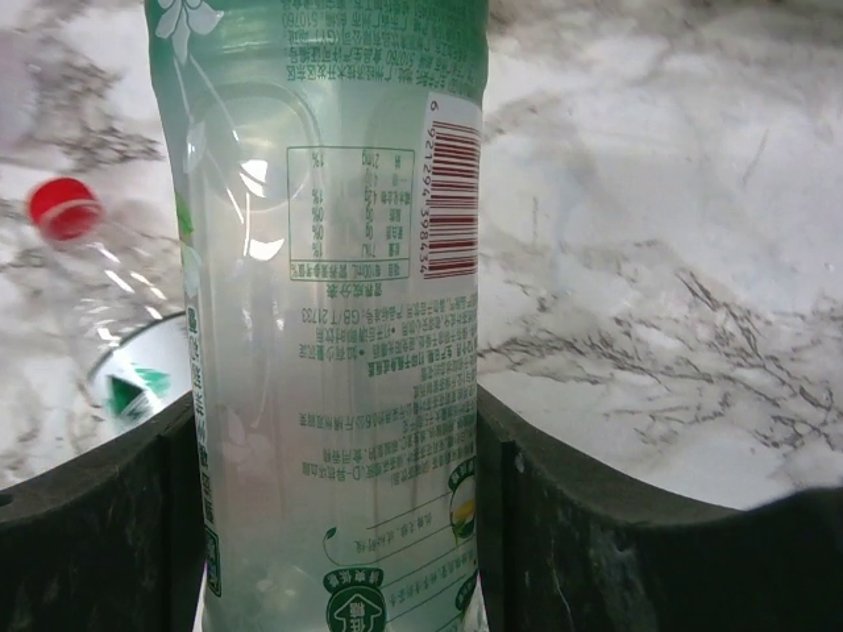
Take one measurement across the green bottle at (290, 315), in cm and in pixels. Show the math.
Physical size ≈ 5.2 cm
Endpoints: (187, 315), (476, 315)
Size in pixels = 476 − 187 = 289 px
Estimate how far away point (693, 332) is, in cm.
22.1
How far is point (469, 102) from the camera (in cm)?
9.7
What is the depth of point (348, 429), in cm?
9.4
